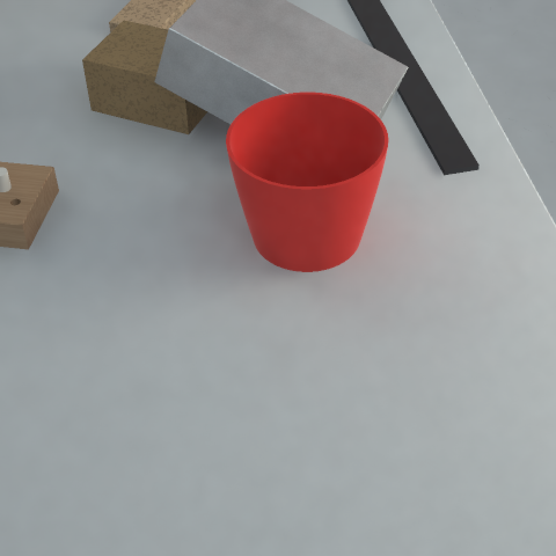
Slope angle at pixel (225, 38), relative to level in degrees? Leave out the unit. 20
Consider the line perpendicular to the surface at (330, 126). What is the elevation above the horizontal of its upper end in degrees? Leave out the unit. 9
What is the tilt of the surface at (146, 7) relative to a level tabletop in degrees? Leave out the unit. 0
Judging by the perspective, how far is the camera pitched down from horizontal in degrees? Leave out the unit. 44
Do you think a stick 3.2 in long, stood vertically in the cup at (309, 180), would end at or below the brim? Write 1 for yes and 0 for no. 0
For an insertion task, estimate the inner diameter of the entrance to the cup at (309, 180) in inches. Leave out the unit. 2.9
